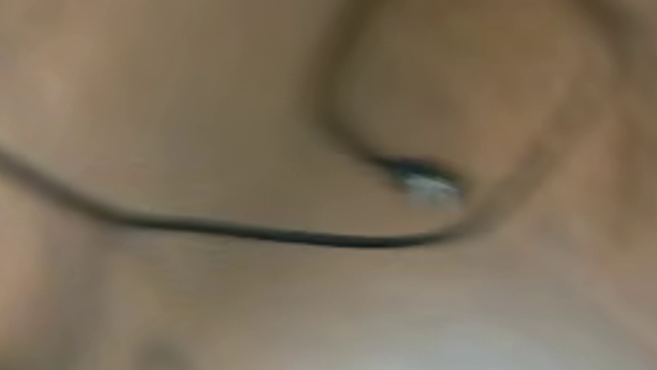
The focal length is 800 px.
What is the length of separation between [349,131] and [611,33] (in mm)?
134

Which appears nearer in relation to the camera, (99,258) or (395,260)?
(395,260)

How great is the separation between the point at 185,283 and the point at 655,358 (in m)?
0.258

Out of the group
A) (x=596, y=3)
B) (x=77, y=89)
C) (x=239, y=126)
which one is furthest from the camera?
(x=77, y=89)

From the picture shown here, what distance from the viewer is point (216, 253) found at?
0.439m

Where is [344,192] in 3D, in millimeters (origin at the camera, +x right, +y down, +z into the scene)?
(9, 5, 399)

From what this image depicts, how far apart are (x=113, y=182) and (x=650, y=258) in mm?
332

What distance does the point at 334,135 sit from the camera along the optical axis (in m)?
0.413

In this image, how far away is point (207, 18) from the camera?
0.498m

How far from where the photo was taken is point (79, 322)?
492mm

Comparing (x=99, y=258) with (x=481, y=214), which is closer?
(x=481, y=214)

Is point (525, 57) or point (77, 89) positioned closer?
point (525, 57)

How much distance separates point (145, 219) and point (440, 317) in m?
0.210

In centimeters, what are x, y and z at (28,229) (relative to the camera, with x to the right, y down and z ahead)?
(-20.2, 3.1, 55.1)

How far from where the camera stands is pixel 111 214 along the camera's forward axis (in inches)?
19.75

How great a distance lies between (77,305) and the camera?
1.632ft

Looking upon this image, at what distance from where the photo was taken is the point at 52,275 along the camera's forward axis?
1.709 feet

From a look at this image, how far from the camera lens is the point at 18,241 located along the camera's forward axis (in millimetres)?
553

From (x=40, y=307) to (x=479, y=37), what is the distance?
327 mm

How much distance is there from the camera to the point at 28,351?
516mm

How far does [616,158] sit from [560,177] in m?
0.024

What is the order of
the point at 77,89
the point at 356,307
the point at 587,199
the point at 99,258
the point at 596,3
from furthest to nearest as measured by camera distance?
the point at 77,89
the point at 99,258
the point at 356,307
the point at 596,3
the point at 587,199

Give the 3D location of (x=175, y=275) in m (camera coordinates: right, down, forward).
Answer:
(-0.086, 0.052, 0.453)
